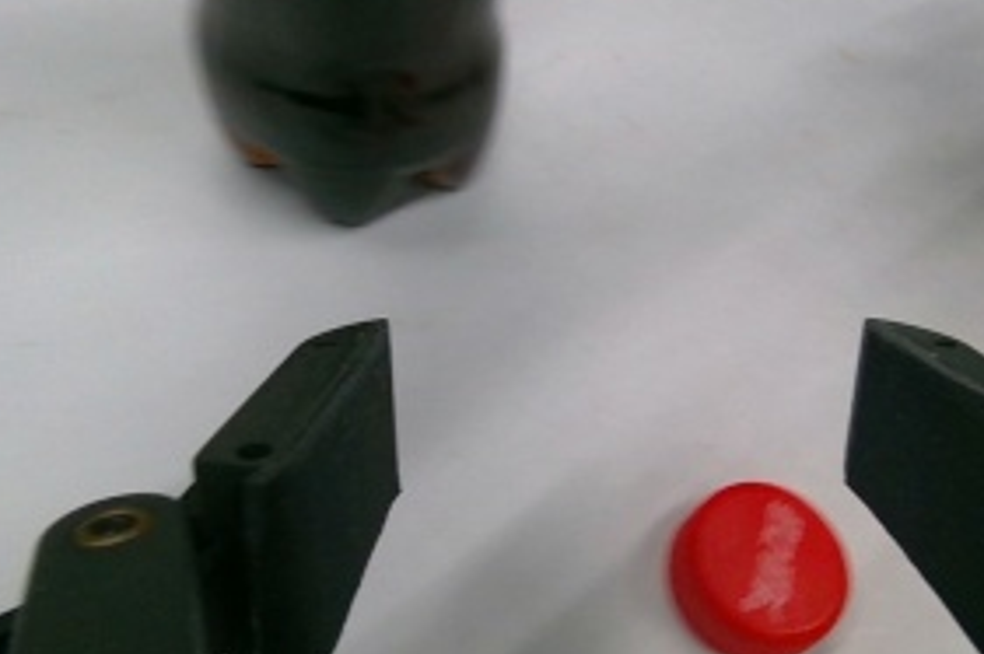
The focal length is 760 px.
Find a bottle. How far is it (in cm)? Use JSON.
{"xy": [348, 40], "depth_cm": 12.8}
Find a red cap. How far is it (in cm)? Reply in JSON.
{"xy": [758, 571], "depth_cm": 12.7}
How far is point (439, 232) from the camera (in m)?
0.175
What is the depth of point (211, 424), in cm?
13.9
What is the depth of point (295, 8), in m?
0.122
